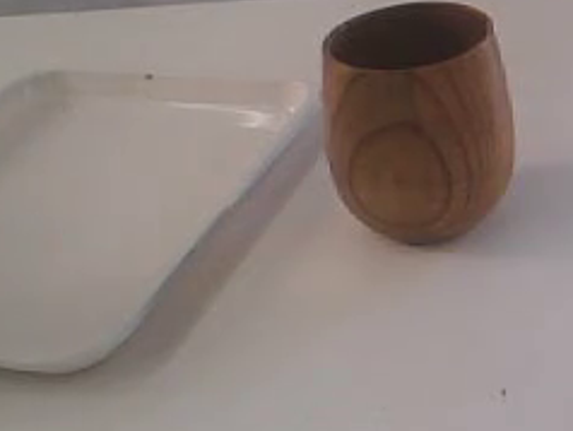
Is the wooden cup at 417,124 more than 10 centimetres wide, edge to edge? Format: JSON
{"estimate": false}
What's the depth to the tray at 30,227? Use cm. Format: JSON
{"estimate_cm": 53.8}
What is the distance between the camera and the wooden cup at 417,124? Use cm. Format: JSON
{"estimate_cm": 44.3}
